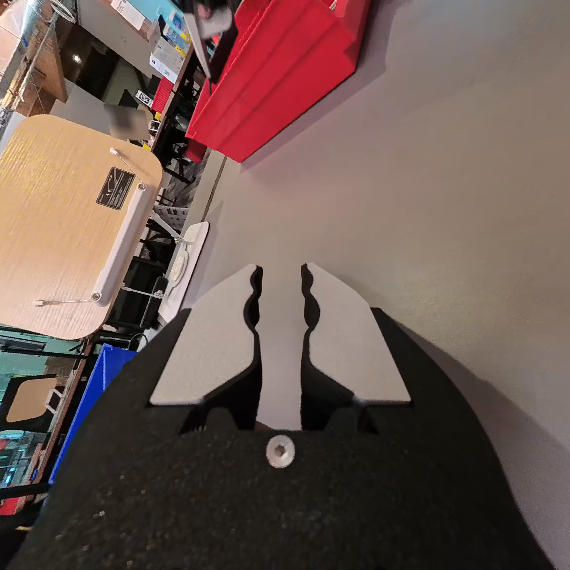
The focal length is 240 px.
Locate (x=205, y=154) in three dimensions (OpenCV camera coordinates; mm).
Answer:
(-1355, -2213, 4066)

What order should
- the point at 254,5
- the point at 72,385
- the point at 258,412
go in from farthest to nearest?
1. the point at 72,385
2. the point at 254,5
3. the point at 258,412

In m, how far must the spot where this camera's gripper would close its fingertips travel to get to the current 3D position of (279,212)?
0.176

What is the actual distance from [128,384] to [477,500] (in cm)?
8.4

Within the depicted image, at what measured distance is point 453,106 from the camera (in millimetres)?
165

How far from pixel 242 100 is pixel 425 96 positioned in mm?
239

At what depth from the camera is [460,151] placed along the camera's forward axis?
0.152 m

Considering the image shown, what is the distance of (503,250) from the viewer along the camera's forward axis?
0.120 metres

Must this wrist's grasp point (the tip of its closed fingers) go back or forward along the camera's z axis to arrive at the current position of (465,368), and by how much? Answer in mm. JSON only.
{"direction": "back", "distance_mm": 26}

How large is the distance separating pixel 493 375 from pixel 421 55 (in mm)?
253

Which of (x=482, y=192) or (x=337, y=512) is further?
(x=482, y=192)

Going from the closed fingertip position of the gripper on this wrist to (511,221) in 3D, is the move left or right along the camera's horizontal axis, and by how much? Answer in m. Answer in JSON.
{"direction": "right", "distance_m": 0.116}

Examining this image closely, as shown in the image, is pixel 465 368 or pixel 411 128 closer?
pixel 465 368

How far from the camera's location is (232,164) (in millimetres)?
508

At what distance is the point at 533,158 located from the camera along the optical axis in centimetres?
12.3

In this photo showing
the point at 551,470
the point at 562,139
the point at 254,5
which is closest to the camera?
the point at 551,470

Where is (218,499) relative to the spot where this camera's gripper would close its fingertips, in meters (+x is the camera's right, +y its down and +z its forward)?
(-0.010, 0.048, -0.100)

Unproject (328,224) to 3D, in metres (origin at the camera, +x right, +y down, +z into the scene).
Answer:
(0.041, -0.056, 0.223)

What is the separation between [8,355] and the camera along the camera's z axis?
14.131 ft

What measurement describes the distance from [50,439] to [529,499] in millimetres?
2749

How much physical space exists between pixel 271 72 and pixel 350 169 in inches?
6.61

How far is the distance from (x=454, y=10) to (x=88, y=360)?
2.567 meters

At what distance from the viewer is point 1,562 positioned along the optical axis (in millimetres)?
745

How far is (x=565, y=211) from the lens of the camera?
107mm

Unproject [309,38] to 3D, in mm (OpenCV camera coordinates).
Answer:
(24, -247, 240)

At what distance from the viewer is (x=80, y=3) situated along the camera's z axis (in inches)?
182.01

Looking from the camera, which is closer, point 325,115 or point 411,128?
point 411,128
